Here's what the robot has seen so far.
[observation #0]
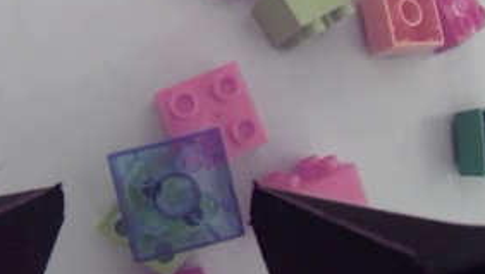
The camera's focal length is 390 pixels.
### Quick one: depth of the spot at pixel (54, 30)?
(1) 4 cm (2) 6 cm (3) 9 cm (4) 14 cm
4

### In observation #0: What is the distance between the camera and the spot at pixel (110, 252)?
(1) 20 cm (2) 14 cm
2

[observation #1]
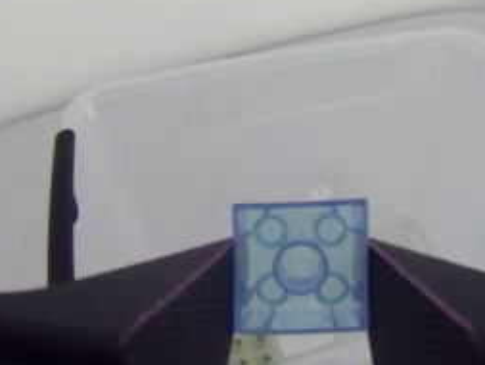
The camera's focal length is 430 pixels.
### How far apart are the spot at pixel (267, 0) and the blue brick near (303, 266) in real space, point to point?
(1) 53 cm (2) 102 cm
1

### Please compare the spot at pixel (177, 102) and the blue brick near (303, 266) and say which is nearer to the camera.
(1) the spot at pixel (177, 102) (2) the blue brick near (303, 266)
2

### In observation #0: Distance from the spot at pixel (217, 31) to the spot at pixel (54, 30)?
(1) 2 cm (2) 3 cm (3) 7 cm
3

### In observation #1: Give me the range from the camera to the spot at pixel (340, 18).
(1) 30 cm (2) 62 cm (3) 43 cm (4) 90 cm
2

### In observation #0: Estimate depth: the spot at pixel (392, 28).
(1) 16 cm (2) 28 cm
1

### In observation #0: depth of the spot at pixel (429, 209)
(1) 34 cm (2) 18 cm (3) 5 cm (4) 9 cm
2

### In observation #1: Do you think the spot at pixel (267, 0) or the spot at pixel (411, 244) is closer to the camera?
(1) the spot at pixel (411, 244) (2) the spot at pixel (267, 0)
1

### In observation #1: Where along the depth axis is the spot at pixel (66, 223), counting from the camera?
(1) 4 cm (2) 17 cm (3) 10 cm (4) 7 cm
2

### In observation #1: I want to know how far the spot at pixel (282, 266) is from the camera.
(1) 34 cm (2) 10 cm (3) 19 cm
2

